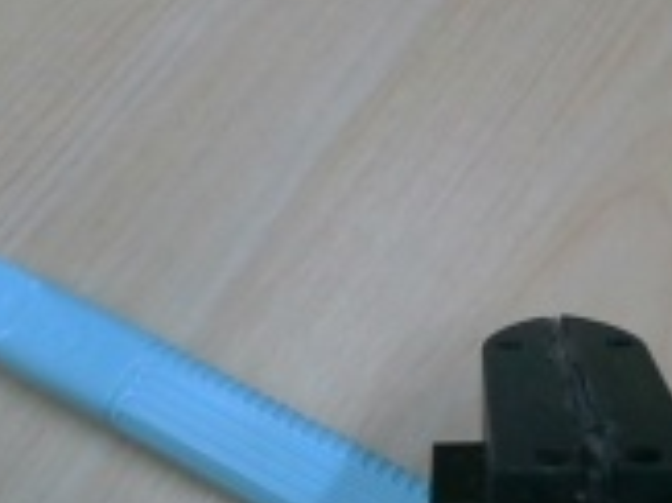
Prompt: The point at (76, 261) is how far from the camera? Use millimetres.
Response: approx. 132mm

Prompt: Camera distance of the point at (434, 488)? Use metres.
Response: approx. 0.083m

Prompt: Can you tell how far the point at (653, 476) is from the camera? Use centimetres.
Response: approx. 7.1cm

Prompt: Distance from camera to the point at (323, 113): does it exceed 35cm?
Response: no

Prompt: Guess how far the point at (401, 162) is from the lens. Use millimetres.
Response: approx. 138mm

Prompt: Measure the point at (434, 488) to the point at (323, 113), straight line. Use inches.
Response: approx. 3.0in

